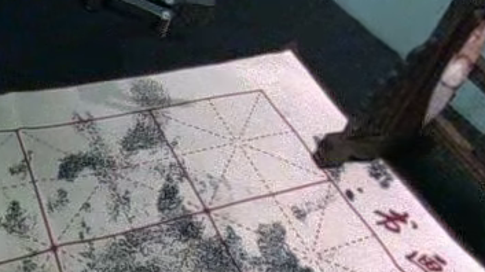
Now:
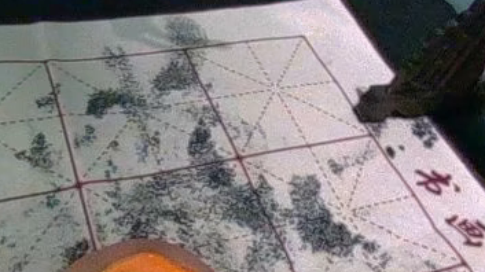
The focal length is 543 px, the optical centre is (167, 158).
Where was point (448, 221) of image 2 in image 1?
[408, 258]
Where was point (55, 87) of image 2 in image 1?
[27, 154]
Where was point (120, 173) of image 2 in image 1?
[93, 234]
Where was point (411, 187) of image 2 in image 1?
[371, 227]
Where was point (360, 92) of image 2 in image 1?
[318, 140]
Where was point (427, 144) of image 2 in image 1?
[384, 185]
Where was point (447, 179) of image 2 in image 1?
[404, 217]
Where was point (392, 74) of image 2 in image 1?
[345, 121]
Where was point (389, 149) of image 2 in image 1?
[348, 192]
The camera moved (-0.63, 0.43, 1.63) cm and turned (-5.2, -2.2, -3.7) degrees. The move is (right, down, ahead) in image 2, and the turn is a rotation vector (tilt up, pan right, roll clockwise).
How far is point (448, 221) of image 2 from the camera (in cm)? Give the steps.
Match in image 1: (408, 258)
Lens distortion: small
Corrected for the turn = (408, 258) rotated by (5.2, 2.2, 3.7) degrees = (424, 225)
Shift in x = 424 − 448 = -24 px
Pixels from centre = 424 − 167 = 257 px
Depth = (focal length × move right − pixels from centre × move ahead) / shift = (543 × (-0.63) − 257 × 1.63) / (-24) = (-342.09 − 418.91) / (-24) = -761 / (-24) = 31.7 cm
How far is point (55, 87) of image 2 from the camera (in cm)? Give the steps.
Match in image 1: (27, 154)
Lens distortion: small
Corrected for the turn = (27, 154) rotated by (5.2, 2.2, 3.7) degrees = (50, 96)
Shift in y = 96 − 87 = 9 px, too small to triangulate
Depth by eye ≈ 33.9 cm
